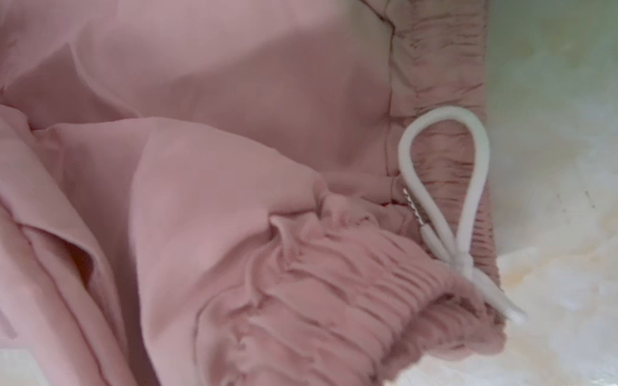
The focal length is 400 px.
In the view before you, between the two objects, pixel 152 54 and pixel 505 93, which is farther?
pixel 152 54

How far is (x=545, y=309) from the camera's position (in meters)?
0.182

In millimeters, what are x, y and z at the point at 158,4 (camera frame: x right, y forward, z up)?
(-86, 230, 99)

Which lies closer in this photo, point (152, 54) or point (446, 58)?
point (446, 58)

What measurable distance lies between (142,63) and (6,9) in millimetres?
125

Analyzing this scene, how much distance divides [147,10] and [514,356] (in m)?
0.258

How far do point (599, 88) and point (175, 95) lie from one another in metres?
0.202

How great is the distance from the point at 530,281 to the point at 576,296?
0.018 m

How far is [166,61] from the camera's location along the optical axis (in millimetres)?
229

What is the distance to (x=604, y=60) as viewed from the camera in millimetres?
174

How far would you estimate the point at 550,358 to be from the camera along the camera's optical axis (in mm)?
181

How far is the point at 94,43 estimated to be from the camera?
0.247 m

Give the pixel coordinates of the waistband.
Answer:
[340,291]

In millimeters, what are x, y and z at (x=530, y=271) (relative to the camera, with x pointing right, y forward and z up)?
(99, 184, -34)

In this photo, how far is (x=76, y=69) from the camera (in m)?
0.248

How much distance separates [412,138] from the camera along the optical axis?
0.588ft

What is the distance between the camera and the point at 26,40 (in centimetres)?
26.7
